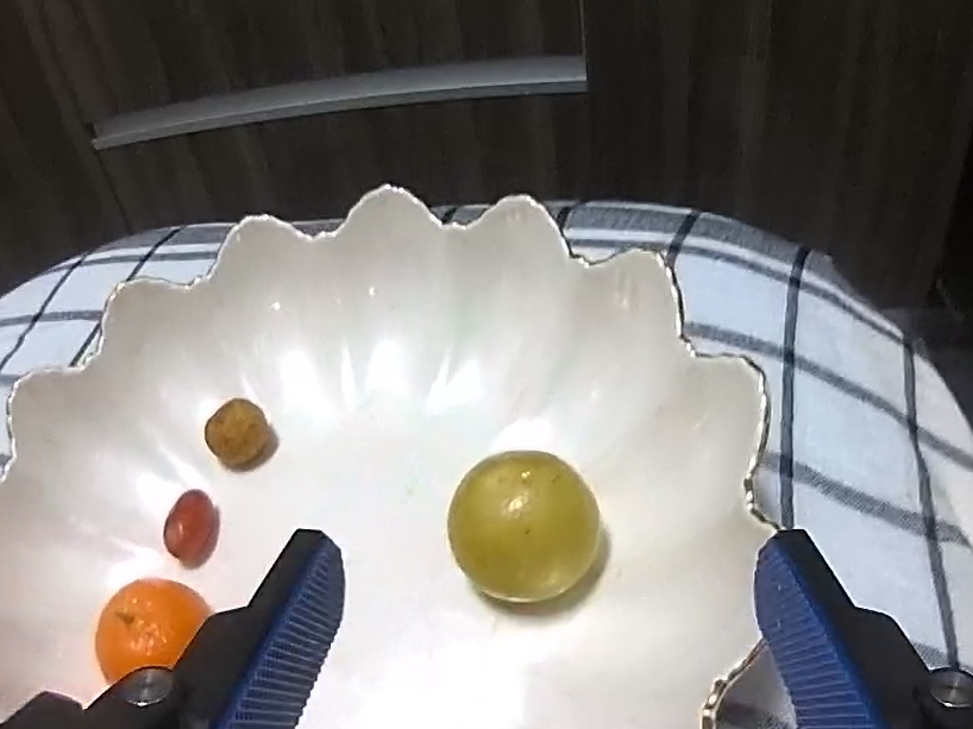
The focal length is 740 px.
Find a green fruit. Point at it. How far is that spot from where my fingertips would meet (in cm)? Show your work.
Where the fingertips would meet: pixel (554, 542), depth ≈ 12.9 cm
Green fruit: pixel (523, 527), depth ≈ 20.8 cm
Ahead = object depth - fingertip depth = 20.8 - 12.9 = 7.9 cm
Right of the fingertips ≈ -0.8 cm
Down from the fingertips ≈ 1.8 cm
Straight-line distance = √(ahead² + right² + down²) = √(7.9² + (-0.8)² + 1.8²) = 8.1 cm
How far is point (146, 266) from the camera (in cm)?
40.1
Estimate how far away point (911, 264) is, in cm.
82.5
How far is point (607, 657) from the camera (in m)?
0.207
